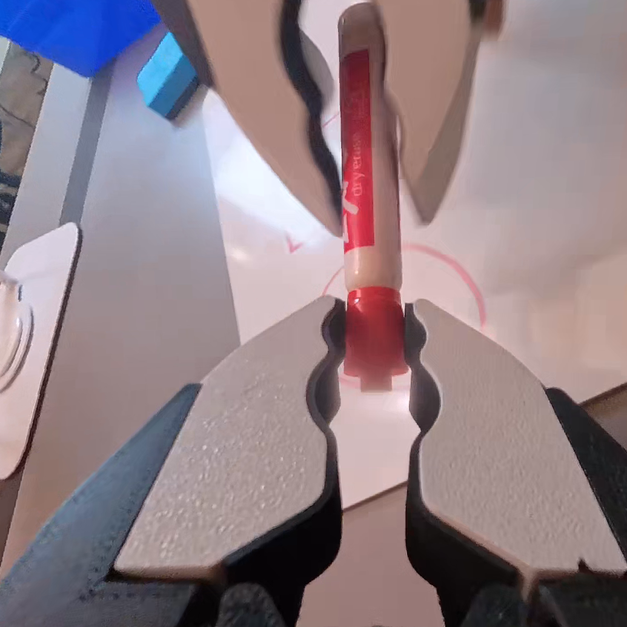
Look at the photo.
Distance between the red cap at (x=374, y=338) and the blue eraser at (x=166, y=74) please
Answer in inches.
I get 13.7in.
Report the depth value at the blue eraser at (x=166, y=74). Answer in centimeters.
It's about 39.7cm away.
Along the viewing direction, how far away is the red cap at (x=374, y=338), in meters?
Around 0.129m.
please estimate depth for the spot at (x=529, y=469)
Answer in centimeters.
7.3cm from the camera.
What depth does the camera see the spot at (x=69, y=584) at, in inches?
2.5in.
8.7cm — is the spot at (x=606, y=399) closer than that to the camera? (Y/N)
N.
